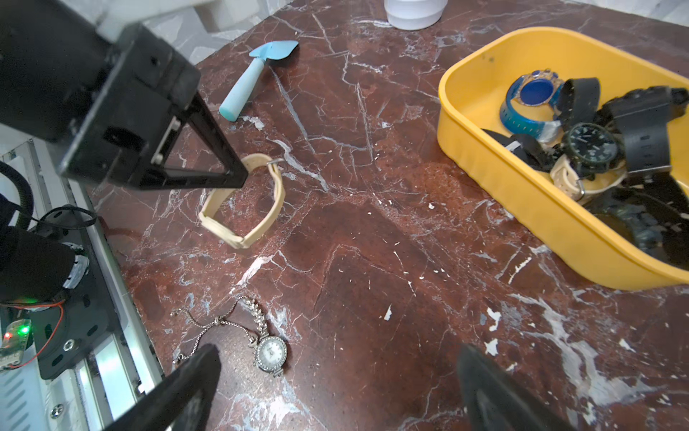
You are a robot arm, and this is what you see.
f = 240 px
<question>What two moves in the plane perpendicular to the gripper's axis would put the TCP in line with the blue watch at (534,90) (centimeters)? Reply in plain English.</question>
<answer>Move 22.3 centimeters right and 8.5 centimeters up.</answer>
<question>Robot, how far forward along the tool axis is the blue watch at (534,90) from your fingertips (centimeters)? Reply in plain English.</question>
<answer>24.5 centimeters forward.</answer>
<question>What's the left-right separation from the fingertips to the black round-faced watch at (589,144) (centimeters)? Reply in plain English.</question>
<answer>I'd say 22.3 centimeters right.</answer>
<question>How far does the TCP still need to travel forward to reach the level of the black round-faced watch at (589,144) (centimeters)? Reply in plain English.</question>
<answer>Approximately 15.9 centimeters.</answer>
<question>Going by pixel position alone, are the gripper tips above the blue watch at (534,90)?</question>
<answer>No.</answer>
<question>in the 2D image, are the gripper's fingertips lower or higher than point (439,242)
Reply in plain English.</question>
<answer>In the 2D image, the gripper's fingertips appear lower than point (439,242).</answer>
